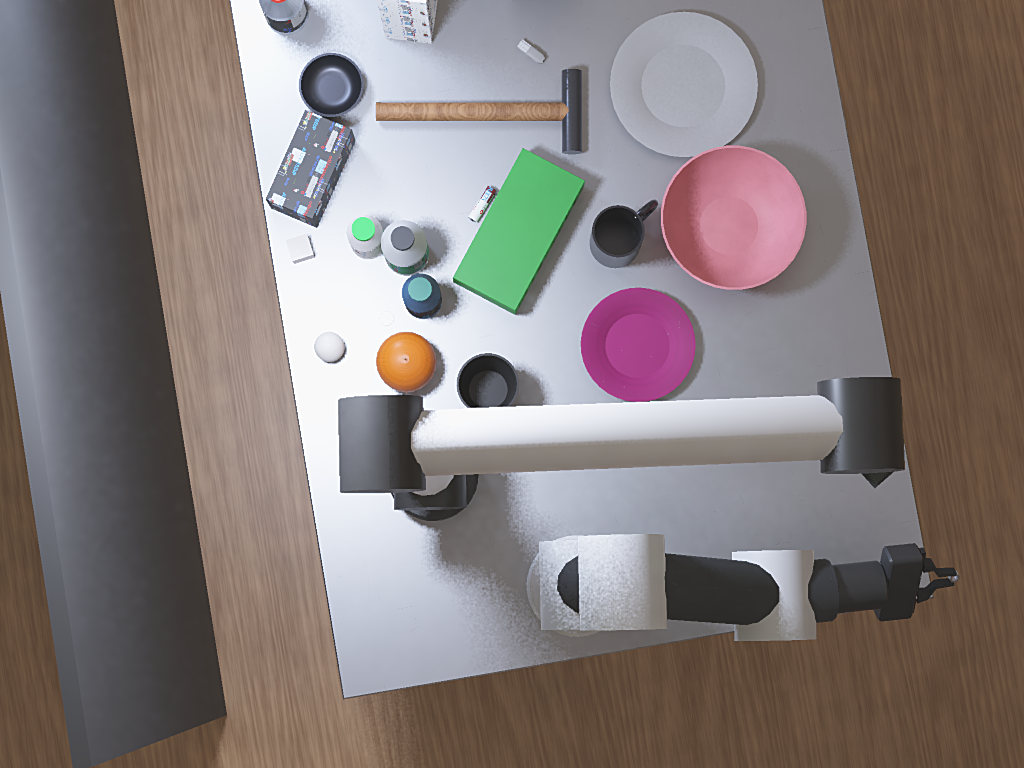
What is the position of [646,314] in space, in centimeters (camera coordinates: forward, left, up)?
(318.0, -17.8, 9.2)

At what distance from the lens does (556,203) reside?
10.336ft

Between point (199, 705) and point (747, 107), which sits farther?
point (199, 705)

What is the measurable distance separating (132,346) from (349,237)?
467mm

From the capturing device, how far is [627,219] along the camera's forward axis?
3.17 m

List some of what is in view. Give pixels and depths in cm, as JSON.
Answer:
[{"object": "cup", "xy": [487, 382], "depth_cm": 317.2}, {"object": "mug", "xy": [619, 234], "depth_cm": 319.1}]

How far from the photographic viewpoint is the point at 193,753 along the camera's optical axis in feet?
12.36

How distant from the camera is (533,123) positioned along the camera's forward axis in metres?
3.21

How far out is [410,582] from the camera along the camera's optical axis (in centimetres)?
315.2

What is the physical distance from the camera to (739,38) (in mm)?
3205

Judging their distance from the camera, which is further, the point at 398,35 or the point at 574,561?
the point at 398,35

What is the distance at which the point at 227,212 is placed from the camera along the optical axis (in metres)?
3.85

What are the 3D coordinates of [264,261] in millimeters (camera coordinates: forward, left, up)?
(3839, 395, 196)

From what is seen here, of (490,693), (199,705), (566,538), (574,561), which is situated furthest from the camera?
(490,693)

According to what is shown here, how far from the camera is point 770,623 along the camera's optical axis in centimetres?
289.4

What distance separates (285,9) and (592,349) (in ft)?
1.96

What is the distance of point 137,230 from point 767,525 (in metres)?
1.13

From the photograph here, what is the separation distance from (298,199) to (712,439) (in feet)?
2.66
